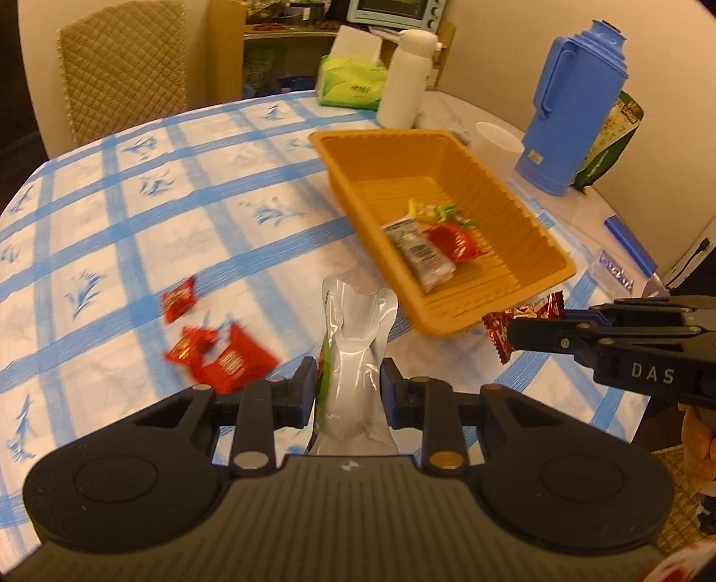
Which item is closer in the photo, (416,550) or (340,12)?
(416,550)

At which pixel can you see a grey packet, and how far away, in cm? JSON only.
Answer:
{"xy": [420, 255], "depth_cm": 32.7}

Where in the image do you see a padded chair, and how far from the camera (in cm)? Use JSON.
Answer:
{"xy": [121, 67], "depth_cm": 68.7}

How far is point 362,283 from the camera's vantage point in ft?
1.058

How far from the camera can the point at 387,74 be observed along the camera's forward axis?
479mm

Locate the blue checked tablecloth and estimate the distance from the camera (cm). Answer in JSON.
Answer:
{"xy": [134, 201], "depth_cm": 33.5}

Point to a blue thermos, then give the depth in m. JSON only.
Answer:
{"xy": [573, 103], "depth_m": 0.407}

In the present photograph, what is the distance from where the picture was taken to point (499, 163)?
427mm

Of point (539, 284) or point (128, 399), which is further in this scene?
point (539, 284)

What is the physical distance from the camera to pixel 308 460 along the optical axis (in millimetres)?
60

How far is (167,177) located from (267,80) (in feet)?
3.488

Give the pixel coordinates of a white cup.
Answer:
[496, 143]

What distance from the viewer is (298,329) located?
280 mm

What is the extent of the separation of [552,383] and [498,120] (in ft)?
2.273

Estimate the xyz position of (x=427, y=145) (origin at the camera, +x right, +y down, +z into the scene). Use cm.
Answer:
(10.7, -19.0, 42.5)

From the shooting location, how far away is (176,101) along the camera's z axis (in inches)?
35.25

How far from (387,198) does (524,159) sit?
0.330m

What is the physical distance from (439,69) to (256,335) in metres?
1.425

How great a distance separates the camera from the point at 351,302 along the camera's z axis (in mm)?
161

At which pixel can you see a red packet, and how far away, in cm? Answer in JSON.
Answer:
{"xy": [456, 241], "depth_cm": 34.0}

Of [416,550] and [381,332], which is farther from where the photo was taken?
[381,332]

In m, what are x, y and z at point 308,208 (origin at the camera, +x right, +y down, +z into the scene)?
(-0.047, -0.085, 0.373)

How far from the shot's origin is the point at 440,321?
0.233m
